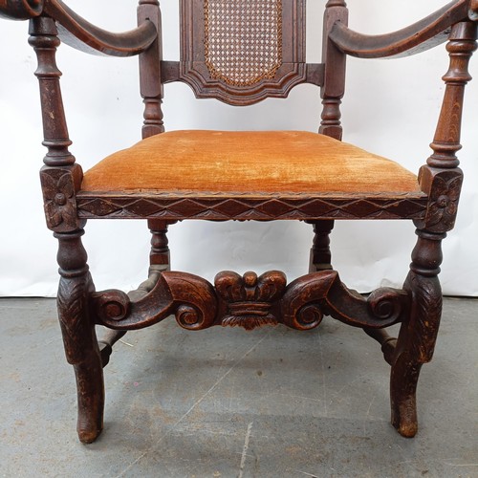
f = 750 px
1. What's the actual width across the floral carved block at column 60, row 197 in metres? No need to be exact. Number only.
0.05
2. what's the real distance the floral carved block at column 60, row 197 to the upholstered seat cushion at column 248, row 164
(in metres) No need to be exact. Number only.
0.27
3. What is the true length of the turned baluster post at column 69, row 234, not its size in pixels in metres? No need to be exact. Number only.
0.63
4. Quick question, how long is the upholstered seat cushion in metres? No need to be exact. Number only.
0.47
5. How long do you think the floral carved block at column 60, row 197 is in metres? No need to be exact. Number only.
0.09
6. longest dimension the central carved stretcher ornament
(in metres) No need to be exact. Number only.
0.49
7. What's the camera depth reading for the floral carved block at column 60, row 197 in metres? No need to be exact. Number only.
1.08
